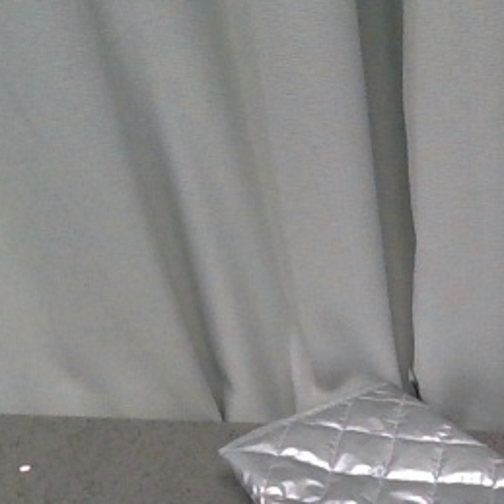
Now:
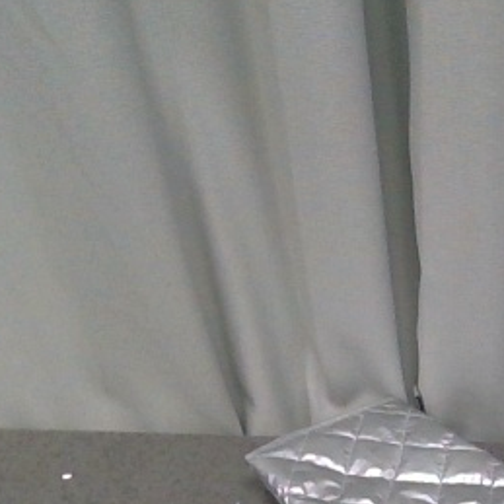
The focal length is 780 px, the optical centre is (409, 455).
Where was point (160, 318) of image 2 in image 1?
[126, 293]
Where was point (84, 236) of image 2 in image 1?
[38, 201]
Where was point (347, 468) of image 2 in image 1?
[332, 464]
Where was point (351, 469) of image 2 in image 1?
[336, 466]
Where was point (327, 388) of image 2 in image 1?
[313, 371]
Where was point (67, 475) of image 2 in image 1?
[25, 467]
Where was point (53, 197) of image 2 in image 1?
[0, 156]
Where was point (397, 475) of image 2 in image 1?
[388, 473]
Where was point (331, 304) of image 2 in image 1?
[316, 279]
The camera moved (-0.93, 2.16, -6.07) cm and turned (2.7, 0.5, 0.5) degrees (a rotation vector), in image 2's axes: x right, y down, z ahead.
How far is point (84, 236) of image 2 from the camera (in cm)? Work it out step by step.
Same point in image 1: (38, 201)
Lens distortion: small
Corrected for the turn = (38, 201) rotated by (-2.7, -0.5, -0.5) degrees = (33, 243)
Disparity in x = 33 − 84 = -51 px
Pixels from centre = 33 − 409 = -376 px
Depth = (focal length × move right − pixels from centre × move ahead) ÷ disparity = (780 × (-0.93) − (-376) × (-6.07)) ÷ (-51) = (-725.4 − 2282.32) ÷ (-51) = -3007.72 ÷ (-51) = 59.0 cm
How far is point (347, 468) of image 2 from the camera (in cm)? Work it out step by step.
Same point in image 1: (332, 464)
Lens distortion: small
Corrected for the turn = (332, 464) rotated by (-2.7, -0.5, -0.5) degrees = (325, 502)
Disparity in y = 502 − 468 = 34 px
Pixels from centre = 502 − 455 = 47 px
Depth = (focal length × move down − pixels from centre × move ahead) ÷ disparity = (780 × 2.16 − 47 × (-6.07)) ÷ 34 = (1684.8 − (-285.29)) ÷ 34 = 1970.09 ÷ 34 = 57.9 cm
